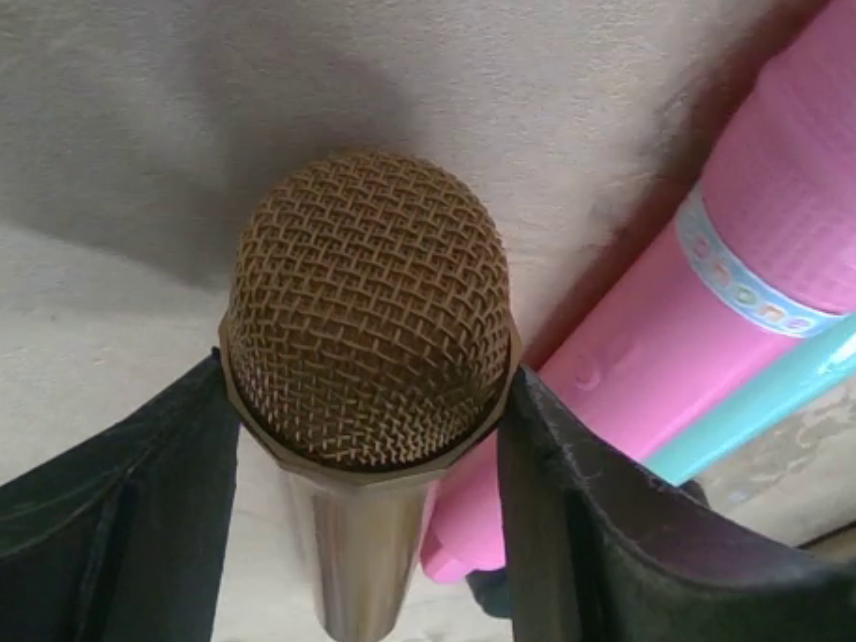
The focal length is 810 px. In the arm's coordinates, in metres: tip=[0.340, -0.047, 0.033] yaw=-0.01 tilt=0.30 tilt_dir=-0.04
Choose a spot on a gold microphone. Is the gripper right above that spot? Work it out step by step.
Gold microphone: at (370, 346)
Spot straight below the gripper: (370, 372)
Error right in the picture ≈ -0.004 m
Error up in the picture ≈ 0.034 m
Picture right, in the arm's axes = (cos(yaw), sin(yaw)) = (cos(-0.01), sin(-0.01)) = (1.000, -0.010)
Picture up, in the arm's axes = (-sin(yaw), cos(yaw)) = (0.010, 1.000)
Move = error right × picture right + error up × picture up = -0.004 × (1.000, -0.010) + 0.034 × (0.010, 1.000) = (-0.004, 0.034) m
Target = tip + move = (0.340, -0.047) + (-0.004, 0.034) = (0.336, -0.013) m
Distance to move = √((-0.004)² + 0.034²) = 0.034 m
Lined up (within 0.02 m)? 0.034 ≥ 0.02, so no
